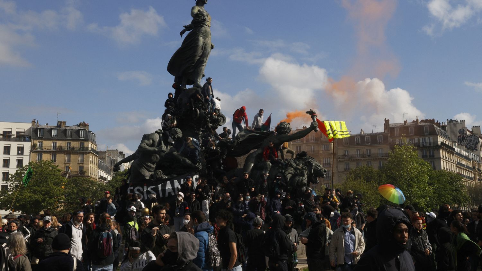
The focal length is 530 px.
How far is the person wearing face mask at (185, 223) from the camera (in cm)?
1064.1
